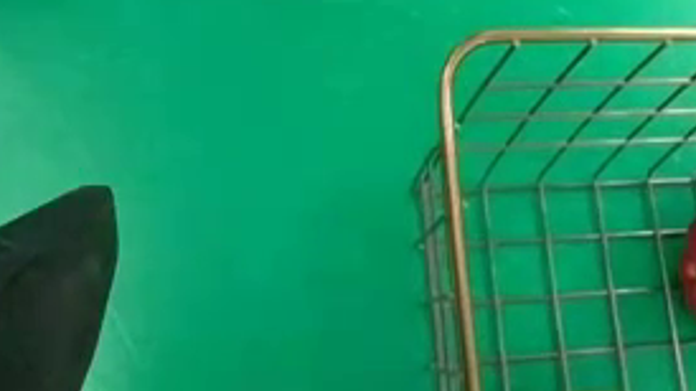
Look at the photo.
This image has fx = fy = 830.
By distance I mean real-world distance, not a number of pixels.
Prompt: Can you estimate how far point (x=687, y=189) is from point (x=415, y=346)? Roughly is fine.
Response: 159mm

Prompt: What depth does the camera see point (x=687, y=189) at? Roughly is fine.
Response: 408mm

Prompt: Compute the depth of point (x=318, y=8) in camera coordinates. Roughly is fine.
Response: 389mm

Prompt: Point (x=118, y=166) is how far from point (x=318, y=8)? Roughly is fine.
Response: 119mm

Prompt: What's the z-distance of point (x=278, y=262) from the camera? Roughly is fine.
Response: 366mm

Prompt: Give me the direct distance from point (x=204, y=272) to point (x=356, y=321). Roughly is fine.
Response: 69mm

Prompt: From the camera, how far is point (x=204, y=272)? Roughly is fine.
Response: 359mm

